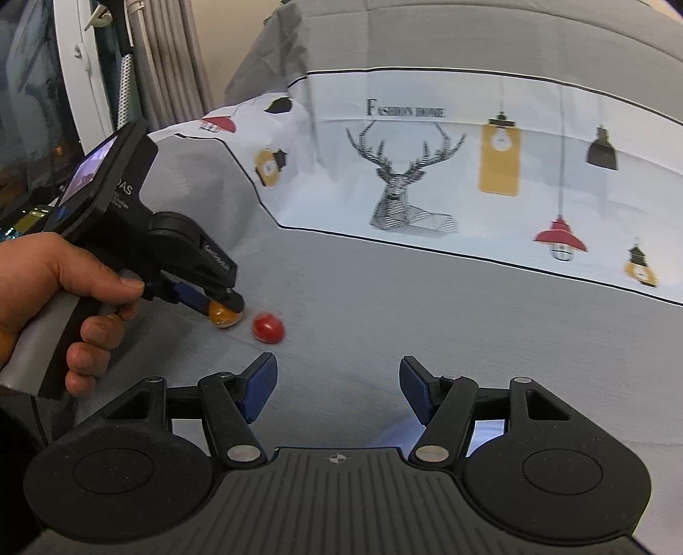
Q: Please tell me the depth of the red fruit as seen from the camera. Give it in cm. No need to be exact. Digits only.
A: 29
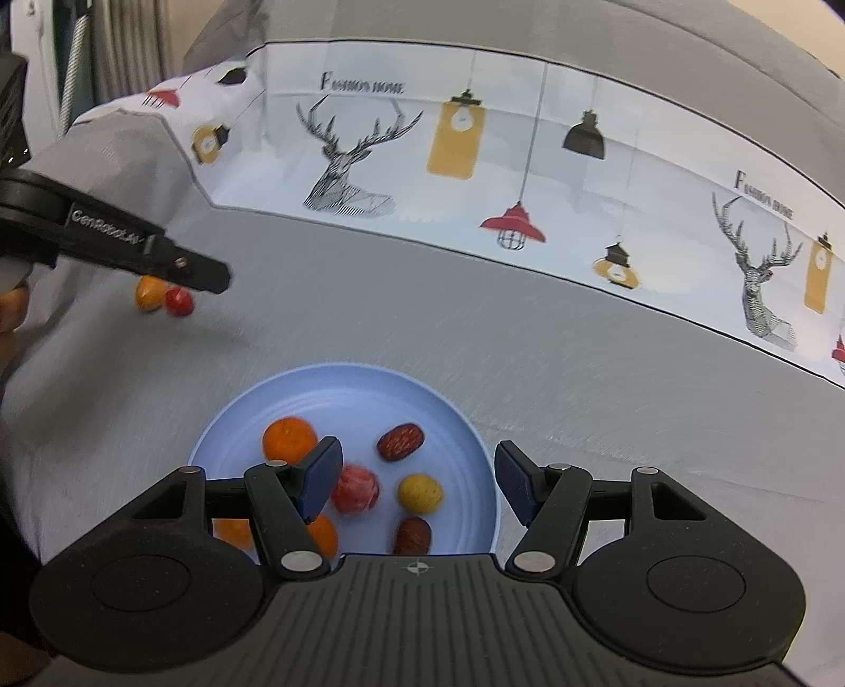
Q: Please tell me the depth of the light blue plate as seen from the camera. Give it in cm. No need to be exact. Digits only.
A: 25
